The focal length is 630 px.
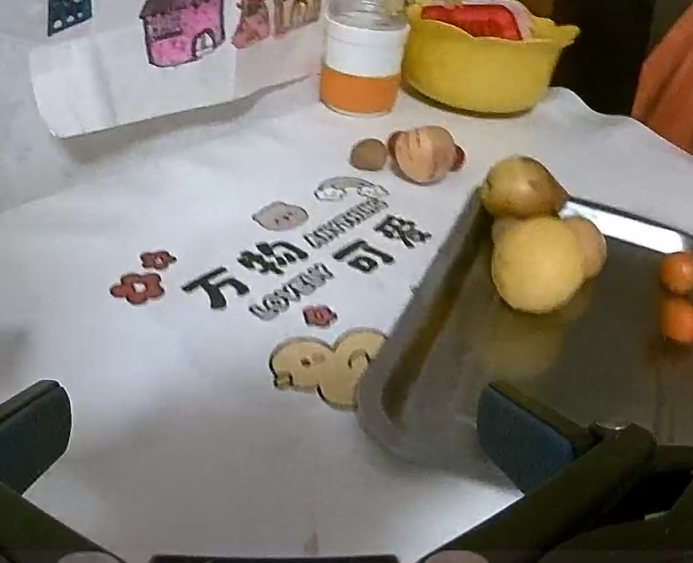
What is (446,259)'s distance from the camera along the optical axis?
0.400 m

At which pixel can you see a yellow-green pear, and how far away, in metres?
(520, 187), 0.433 metres

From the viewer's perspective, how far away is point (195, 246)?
1.300 feet

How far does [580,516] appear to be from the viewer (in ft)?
0.227

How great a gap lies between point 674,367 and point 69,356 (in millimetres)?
342

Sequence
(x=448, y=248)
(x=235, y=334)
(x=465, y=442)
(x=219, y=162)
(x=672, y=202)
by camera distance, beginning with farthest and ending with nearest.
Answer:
1. (x=672, y=202)
2. (x=219, y=162)
3. (x=448, y=248)
4. (x=235, y=334)
5. (x=465, y=442)

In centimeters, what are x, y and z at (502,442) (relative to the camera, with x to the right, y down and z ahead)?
(3.2, 3.3, 12.3)

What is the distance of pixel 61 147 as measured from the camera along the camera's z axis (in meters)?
0.419

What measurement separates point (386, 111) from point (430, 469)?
43.6cm

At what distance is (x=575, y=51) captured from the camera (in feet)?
2.885

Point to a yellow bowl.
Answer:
(482,67)

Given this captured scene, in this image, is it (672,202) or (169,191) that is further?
(672,202)

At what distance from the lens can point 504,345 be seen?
0.352 m

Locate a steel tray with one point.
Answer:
(588,396)

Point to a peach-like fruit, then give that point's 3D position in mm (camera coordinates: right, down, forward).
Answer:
[423, 153], at (61, -98, 480)

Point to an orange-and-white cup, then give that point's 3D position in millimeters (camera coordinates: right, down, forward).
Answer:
[362, 67], at (18, -204, 582)

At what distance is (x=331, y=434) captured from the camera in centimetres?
28.6

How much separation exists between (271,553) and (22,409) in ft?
0.512

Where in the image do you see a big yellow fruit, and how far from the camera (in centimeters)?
(537,263), 35.7 centimeters

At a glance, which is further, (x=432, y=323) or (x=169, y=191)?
(x=169, y=191)

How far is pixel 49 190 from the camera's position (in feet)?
1.393

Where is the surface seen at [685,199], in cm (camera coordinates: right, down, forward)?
(33.5, -7.3, 55.1)

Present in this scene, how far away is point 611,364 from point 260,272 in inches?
8.59
